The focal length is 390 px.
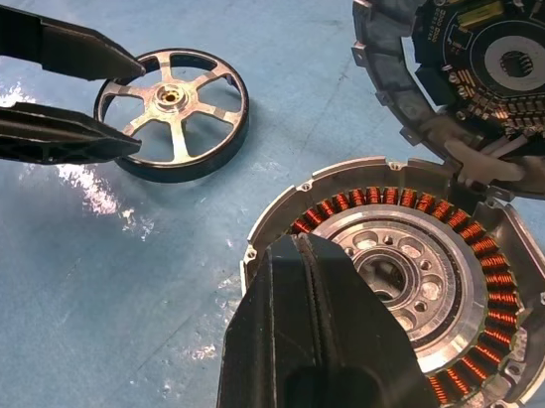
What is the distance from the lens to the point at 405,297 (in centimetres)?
12.9

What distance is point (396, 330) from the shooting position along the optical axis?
0.222ft

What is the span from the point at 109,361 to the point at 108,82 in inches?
6.03

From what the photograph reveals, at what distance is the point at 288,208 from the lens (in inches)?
6.11

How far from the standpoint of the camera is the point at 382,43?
12.2 cm

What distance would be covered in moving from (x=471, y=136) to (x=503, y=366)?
0.226 ft

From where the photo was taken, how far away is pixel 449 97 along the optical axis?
12.5 cm

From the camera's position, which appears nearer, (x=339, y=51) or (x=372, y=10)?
(x=372, y=10)

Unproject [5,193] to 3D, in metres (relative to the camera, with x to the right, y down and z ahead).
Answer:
(-0.169, -0.007, 0.238)

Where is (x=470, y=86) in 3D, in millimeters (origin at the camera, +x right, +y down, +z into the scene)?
(58, -34, 118)

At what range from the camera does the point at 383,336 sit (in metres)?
0.065

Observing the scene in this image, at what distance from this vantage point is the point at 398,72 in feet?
0.418

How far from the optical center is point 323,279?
7.6cm

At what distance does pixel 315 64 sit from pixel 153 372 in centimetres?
19.7

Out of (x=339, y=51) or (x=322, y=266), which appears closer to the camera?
(x=322, y=266)

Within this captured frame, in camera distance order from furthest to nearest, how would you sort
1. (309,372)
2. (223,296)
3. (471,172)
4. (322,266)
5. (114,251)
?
1. (114,251)
2. (223,296)
3. (471,172)
4. (322,266)
5. (309,372)

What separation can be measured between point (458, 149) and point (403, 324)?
0.059 metres

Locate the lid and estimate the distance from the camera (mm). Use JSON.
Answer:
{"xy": [496, 54], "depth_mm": 104}

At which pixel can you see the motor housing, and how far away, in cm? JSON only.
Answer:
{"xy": [496, 293], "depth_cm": 12.5}
